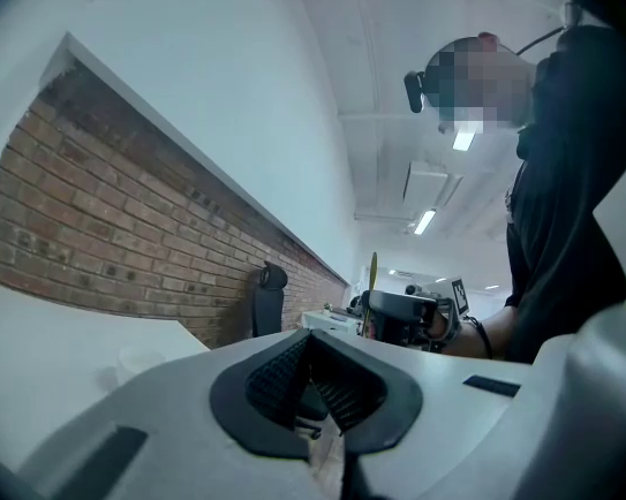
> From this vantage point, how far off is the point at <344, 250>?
The photo places the point at <344, 250> at a depth of 3.11m.
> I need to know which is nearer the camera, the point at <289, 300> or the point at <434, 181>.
Comparing the point at <289, 300> and the point at <434, 181>, the smaller distance from the camera belongs to the point at <289, 300>.
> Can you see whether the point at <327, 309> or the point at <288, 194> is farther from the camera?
Of the point at <327, 309> and the point at <288, 194>, the more remote from the camera is the point at <327, 309>.
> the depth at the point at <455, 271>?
Looking through the camera, the point at <455, 271> is about 3.91m away.
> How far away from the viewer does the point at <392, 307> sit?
The point at <392, 307> lies at roughly 0.20m from the camera.
